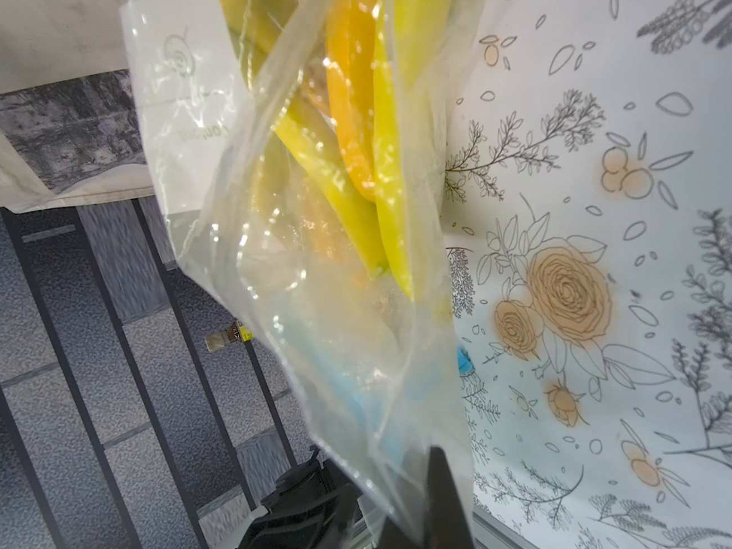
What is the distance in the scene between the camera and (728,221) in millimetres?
87

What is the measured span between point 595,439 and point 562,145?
0.396 ft

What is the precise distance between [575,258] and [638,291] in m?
0.024

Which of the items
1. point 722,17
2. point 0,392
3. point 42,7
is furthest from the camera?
point 0,392

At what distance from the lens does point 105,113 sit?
497 millimetres

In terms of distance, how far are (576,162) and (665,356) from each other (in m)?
0.069

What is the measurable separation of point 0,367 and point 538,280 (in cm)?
87.1

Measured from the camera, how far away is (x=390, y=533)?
0.070 m

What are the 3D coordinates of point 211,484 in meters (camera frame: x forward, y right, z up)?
(0.776, -0.282, -0.367)

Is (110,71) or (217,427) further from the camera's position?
(217,427)

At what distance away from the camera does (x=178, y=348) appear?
78.7 cm

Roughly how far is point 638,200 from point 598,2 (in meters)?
0.057

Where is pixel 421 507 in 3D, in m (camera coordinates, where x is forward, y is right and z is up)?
(0.075, 0.011, -0.042)

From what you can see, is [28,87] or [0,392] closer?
[28,87]

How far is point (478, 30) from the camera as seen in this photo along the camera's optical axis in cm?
14.1

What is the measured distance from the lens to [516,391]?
7.77 inches

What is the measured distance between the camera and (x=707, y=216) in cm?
9.2

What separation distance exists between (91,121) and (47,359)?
17.16 inches

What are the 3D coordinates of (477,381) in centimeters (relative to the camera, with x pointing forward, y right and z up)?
(22.9, 7.1, -6.1)

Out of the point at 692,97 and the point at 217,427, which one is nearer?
the point at 692,97

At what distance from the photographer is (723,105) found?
3.17 inches

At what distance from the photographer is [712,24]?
0.078 metres

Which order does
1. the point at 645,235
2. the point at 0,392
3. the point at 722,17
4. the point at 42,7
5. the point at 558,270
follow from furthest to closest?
the point at 0,392, the point at 42,7, the point at 558,270, the point at 645,235, the point at 722,17
